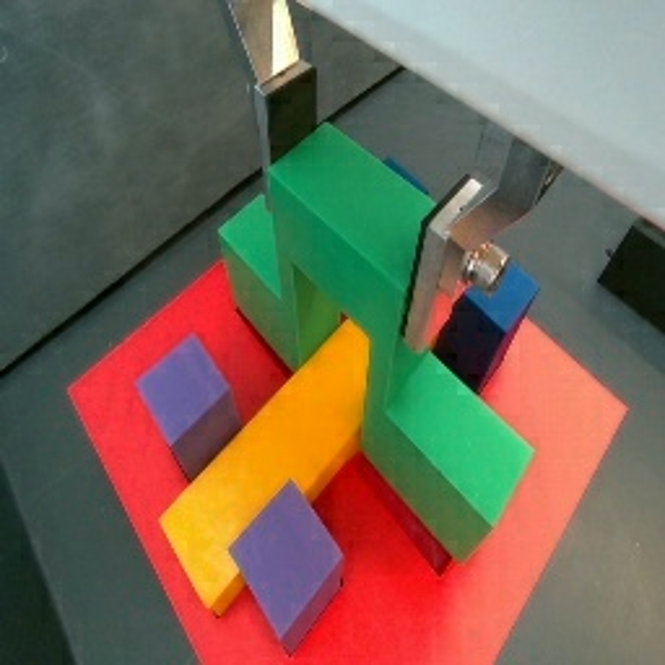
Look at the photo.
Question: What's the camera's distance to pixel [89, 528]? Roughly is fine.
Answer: The depth is 25 cm.

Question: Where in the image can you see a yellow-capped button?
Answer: I don't see a yellow-capped button.

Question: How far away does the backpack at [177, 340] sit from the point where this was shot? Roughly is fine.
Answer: The camera can't see the backpack from here.

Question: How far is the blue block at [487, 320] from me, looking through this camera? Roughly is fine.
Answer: I'd estimate 19 cm.

